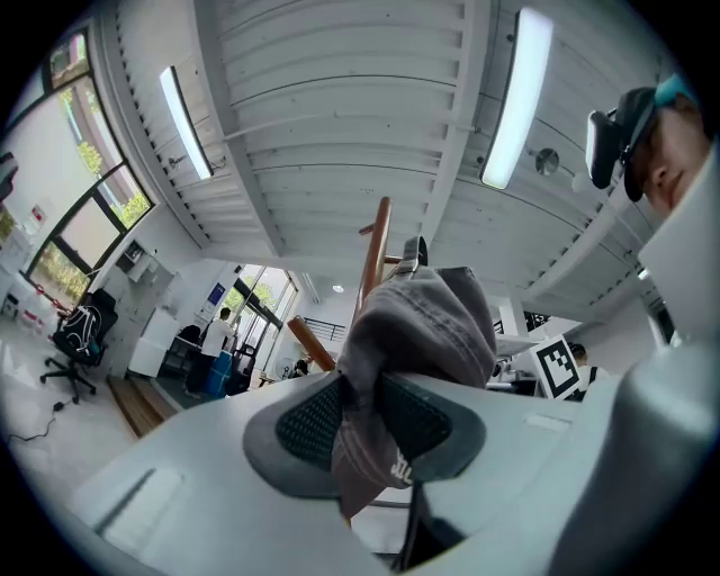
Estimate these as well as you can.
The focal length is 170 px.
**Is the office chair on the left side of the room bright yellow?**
No, the office chair on the left is black.

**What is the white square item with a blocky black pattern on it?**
It is a printed square marker, like a fiducial tag.

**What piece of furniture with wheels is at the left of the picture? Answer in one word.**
Chair

**Quick one: the spot at pixel (398, 235) or the spot at pixel (250, 226), which is farther out from the camera?**
spot at pixel (250, 226)

**Depth of the spot at pixel (349, 411) from the viewer in meters? Just the number.**
0.10

**0.2m: is the spot at (374, 251) farther than that from the camera?**
Yes.

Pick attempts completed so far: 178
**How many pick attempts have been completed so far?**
178 pick attempts

